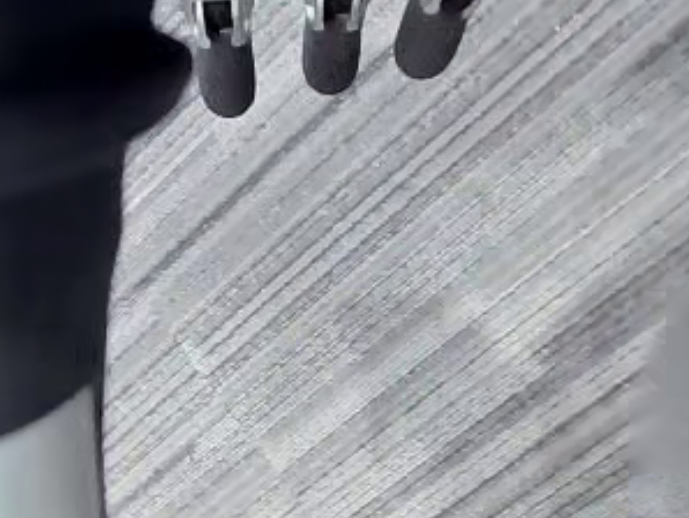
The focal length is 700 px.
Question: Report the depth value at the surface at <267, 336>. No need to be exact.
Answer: I'd say 56 centimetres.

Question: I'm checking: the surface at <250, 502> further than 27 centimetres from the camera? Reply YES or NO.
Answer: YES

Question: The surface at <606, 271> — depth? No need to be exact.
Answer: About 52 centimetres from the camera.

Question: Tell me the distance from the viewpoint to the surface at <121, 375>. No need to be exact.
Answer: It's roughly 59 centimetres from the lens.

